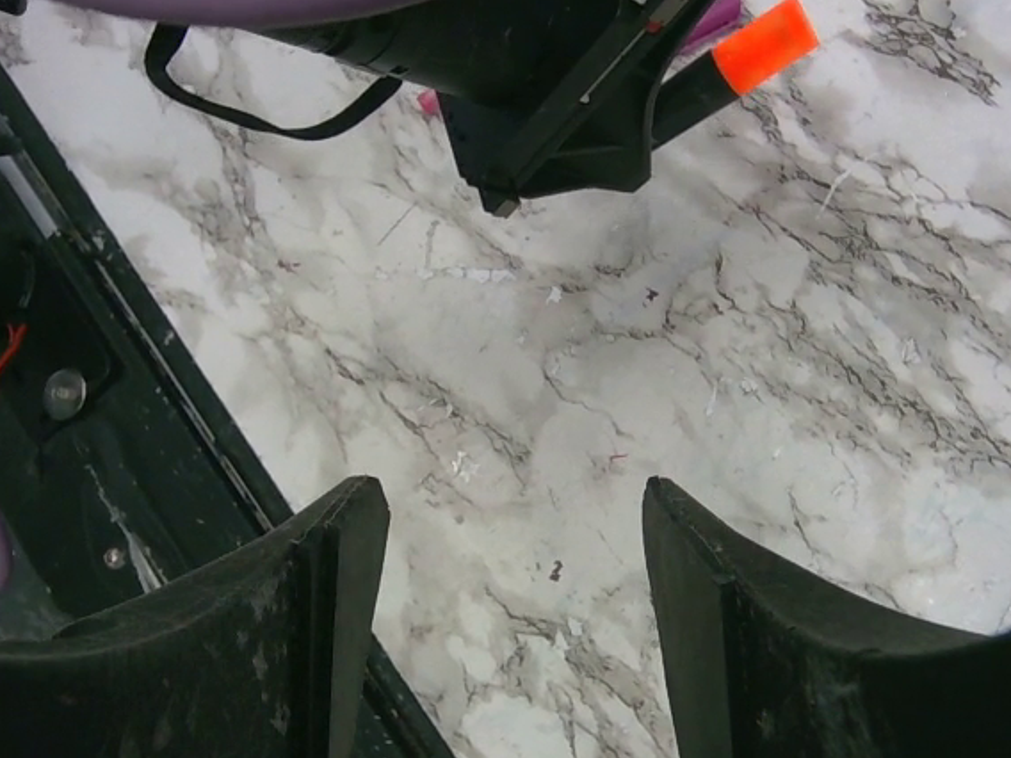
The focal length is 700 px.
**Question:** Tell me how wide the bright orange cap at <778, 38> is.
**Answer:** Approx. 20 mm

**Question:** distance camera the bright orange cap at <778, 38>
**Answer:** Approx. 247 mm

